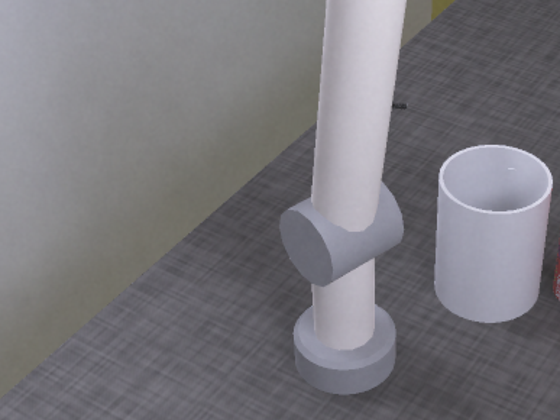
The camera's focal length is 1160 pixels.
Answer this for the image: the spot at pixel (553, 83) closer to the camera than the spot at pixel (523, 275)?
No.
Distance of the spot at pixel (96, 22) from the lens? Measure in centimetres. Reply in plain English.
Roughly 128.4 cm from the viewpoint.
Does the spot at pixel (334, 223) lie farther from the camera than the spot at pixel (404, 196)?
No.
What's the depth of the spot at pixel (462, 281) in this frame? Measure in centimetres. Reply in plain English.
That's 90.5 cm.
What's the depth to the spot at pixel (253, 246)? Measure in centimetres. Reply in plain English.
About 101.1 cm.
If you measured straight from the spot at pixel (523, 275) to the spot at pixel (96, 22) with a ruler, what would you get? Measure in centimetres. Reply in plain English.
My estimate is 60.4 cm.
